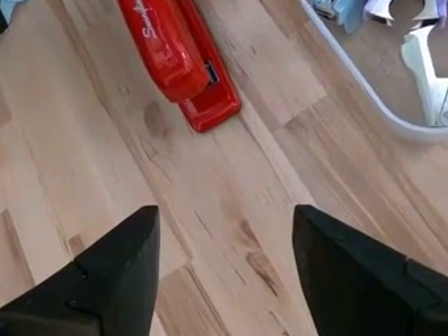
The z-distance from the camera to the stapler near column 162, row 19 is 25.3 centimetres.
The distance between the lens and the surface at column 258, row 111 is 28.7 centimetres.
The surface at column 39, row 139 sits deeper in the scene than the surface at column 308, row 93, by 7.2 centimetres.
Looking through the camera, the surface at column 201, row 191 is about 29.4 centimetres away.
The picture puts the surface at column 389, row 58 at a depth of 26.2 centimetres.
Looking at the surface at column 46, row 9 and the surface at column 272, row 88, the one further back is the surface at column 46, row 9.
